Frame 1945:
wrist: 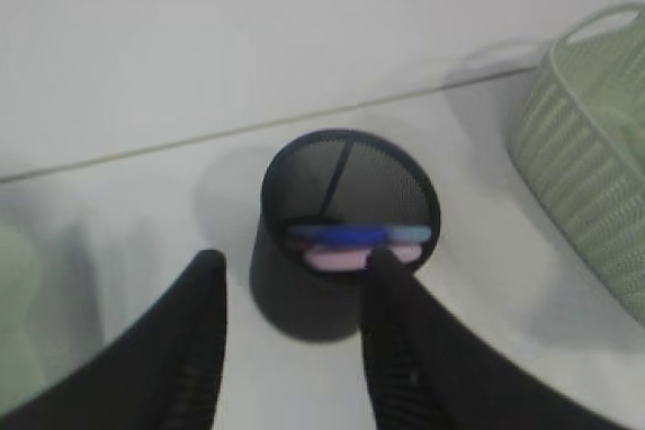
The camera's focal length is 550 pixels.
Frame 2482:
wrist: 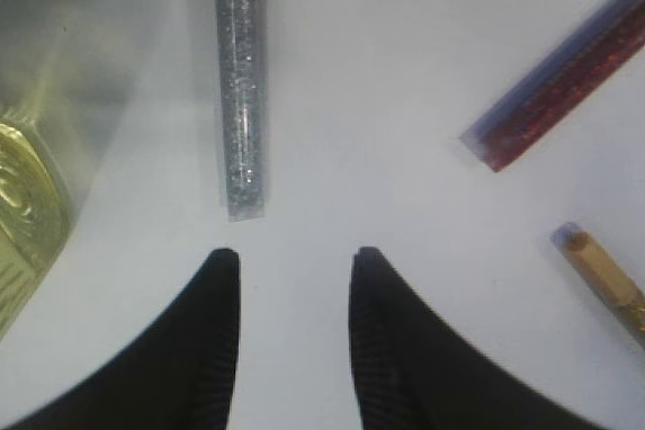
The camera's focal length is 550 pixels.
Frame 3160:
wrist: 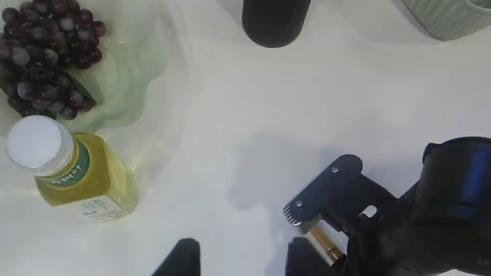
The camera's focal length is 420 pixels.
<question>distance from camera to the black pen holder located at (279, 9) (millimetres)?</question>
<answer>around 455 mm</answer>
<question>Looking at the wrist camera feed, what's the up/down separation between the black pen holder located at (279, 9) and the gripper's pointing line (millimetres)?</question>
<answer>57 mm up</answer>
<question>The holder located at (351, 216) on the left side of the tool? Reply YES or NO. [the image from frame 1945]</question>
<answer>NO</answer>
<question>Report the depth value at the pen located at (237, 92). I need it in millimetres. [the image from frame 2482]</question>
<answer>around 202 mm</answer>
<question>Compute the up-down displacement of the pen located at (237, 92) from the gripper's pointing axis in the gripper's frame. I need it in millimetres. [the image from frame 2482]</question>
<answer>17 mm up</answer>
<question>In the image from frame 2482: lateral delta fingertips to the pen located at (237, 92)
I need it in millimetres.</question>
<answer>20 mm to the left</answer>
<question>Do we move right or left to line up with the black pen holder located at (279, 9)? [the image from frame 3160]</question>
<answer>right</answer>
